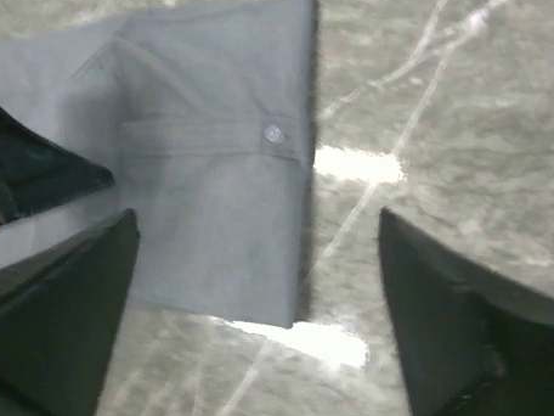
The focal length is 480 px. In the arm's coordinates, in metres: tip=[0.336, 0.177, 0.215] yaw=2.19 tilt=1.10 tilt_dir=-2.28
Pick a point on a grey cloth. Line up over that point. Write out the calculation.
Grey cloth: pixel (185, 99)
Spot straight below the gripper: (393, 236)
Gap right in the image ≈ -0.163 m
Gap up in the image ≈ 0.115 m
Image right, in the arm's axes = (cos(yaw), sin(yaw)) = (cos(2.19), sin(2.19)) = (-0.580, 0.814)
Image up, in the arm's axes = (-sin(yaw), cos(yaw)) = (-0.814, -0.580)
Move = gap right · image right + gap up · image up = -0.163 · (-0.580, 0.814) + 0.115 · (-0.814, -0.580) = (0.001, -0.199) m
New position = tip + move = (0.336, 0.177) + (0.001, -0.199) = (0.337, -0.022) m
Length of the move = √(0.001² + (-0.199)²) = 0.199 m
Lined up to begin with (within 0.02 m)? 0.199 ≥ 0.02, so no
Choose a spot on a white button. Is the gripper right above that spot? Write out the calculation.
White button: pixel (275, 135)
Spot straight below the gripper: (393, 236)
Gap right in the image ≈ -0.078 m
Gap up in the image ≈ 0.074 m
Image right, in the arm's axes = (cos(yaw), sin(yaw)) = (cos(2.19), sin(2.19)) = (-0.580, 0.814)
Image up, in the arm's axes = (-sin(yaw), cos(yaw)) = (-0.814, -0.580)
Move = gap right · image right + gap up · image up = -0.078 · (-0.580, 0.814) + 0.074 · (-0.814, -0.580) = (-0.015, -0.106) m
New position = tip + move = (0.336, 0.177) + (-0.015, -0.106) = (0.321, 0.071) m
Length of the move = √((-0.015)² + (-0.106)²) = 0.107 m
Lined up (within 0.02 m)? 0.107 ≥ 0.02, so no
